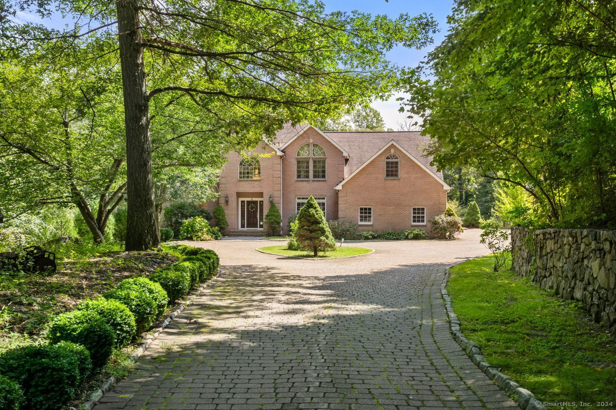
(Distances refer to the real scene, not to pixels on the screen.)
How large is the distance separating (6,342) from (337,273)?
33.0 ft

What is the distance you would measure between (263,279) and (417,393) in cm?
811

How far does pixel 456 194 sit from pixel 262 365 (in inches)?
1732

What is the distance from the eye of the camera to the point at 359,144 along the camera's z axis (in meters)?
34.2

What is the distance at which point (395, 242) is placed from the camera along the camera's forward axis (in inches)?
1037

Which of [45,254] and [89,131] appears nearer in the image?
[45,254]

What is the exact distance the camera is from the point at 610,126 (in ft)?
19.5

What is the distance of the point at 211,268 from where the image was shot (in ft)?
39.5

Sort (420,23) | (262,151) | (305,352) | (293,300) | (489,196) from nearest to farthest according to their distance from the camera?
(305,352)
(293,300)
(420,23)
(262,151)
(489,196)

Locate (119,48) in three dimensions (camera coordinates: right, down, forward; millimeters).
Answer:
(-5261, -4368, 11773)

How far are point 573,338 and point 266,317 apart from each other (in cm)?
479

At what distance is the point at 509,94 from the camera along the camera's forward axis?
7012mm

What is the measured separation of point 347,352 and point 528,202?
1004cm

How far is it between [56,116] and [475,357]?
1393 cm

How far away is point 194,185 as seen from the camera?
27.1 m

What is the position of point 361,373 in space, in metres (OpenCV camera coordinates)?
(0.62, 1.98, 4.94)

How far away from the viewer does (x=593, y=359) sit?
4.97 metres

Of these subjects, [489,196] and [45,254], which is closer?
[45,254]

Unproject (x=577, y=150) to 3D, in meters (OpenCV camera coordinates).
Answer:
(4.09, -0.83, 6.40)

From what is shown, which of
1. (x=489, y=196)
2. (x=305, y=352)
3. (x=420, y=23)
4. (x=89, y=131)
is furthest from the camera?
(x=489, y=196)

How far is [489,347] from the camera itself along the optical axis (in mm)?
5605

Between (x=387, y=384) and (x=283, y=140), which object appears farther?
(x=283, y=140)

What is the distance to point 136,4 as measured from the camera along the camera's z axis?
10.6 meters
